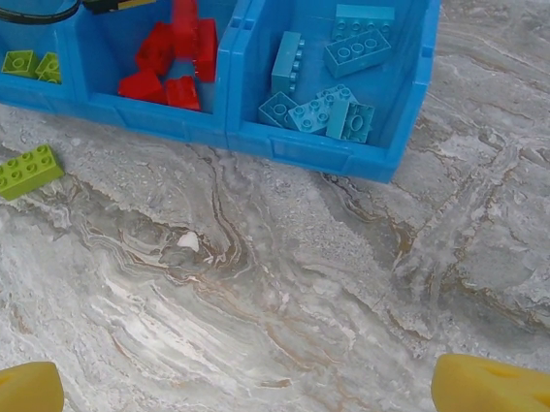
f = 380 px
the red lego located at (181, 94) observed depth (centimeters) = 39.9
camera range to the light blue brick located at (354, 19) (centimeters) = 41.3
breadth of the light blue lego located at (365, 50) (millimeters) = 39
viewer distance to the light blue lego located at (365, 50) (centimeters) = 41.1
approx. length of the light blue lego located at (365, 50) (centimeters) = 7.0
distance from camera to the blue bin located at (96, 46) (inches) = 14.1
